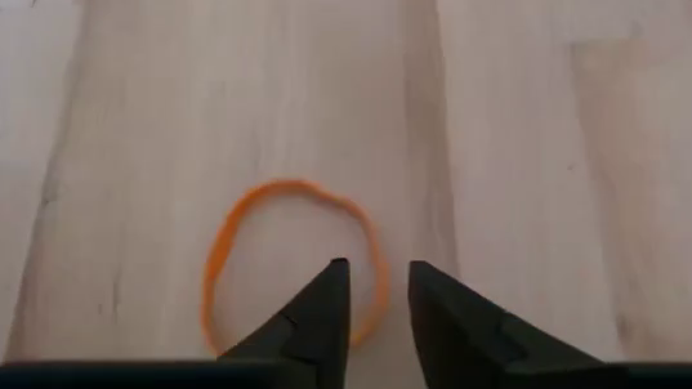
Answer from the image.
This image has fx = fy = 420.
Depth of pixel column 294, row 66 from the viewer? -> About 15.2 centimetres.
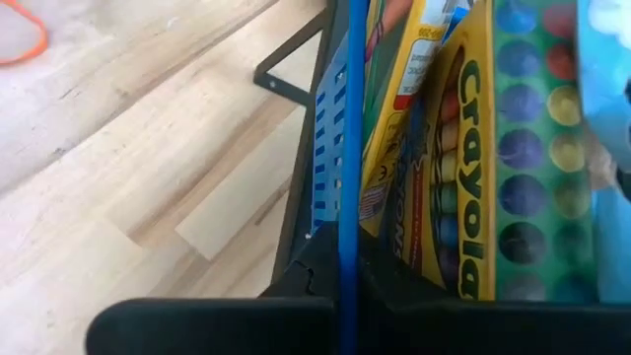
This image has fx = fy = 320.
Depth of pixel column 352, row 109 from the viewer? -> About 8.5 centimetres.
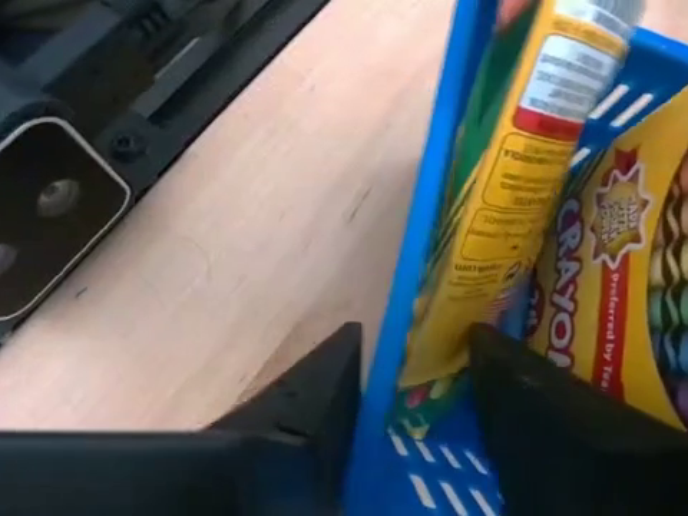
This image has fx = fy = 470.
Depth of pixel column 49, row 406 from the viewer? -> About 12.1 centimetres.
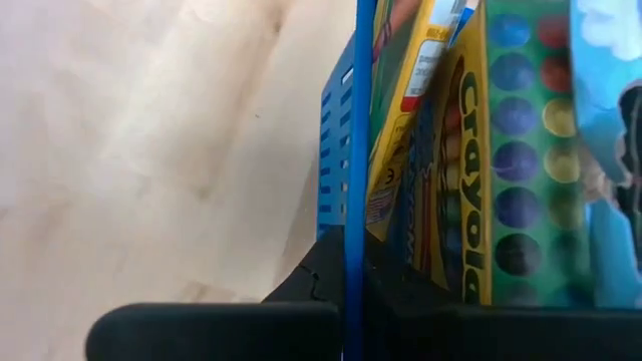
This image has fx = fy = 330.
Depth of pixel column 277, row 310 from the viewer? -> About 3.6 centimetres.
